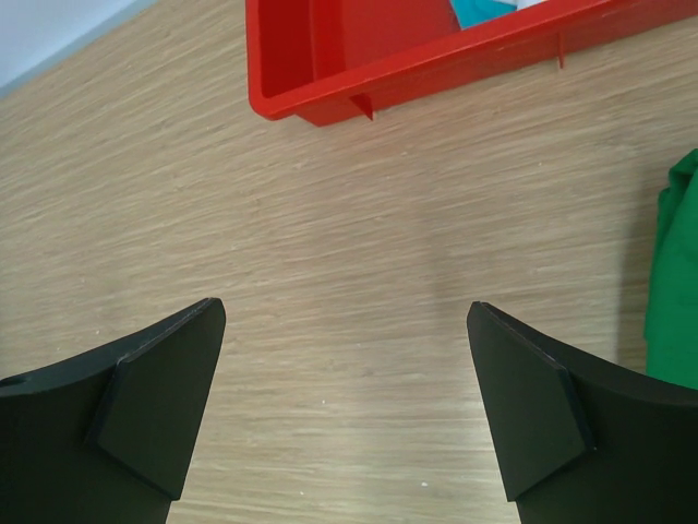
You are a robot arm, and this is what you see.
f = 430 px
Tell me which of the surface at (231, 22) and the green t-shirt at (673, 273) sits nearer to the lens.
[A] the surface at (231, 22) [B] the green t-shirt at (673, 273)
B
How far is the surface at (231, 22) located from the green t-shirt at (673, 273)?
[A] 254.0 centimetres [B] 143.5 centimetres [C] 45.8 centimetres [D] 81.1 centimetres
C
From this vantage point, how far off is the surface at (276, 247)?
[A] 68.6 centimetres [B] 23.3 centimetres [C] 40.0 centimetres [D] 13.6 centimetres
C
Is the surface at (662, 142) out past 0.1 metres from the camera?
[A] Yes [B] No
A
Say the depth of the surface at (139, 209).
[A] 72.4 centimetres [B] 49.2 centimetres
B
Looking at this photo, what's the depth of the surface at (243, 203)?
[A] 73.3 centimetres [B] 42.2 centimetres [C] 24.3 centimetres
B
